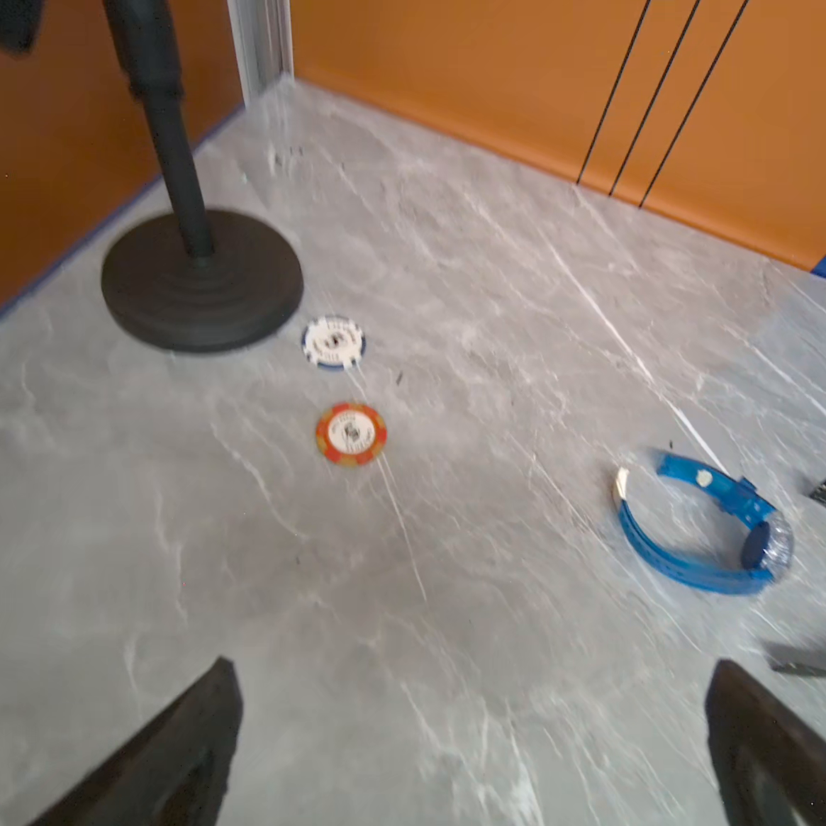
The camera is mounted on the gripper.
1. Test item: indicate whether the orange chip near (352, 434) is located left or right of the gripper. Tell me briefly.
Left, I think.
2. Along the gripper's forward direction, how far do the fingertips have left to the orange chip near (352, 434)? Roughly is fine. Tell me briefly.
Approx. 18 cm.
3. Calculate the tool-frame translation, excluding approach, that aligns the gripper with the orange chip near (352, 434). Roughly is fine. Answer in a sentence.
The sideways and vertical offset from the gripper's axis to the orange chip near (352, 434) is 7 cm to the left and 4 cm down.
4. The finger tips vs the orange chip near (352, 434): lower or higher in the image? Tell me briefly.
The finger tips are lower in the image.
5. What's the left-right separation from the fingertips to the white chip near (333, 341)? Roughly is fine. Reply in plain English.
Roughly 9 cm to the left for the white chip near (333, 341).
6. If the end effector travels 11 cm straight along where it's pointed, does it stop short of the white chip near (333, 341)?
yes
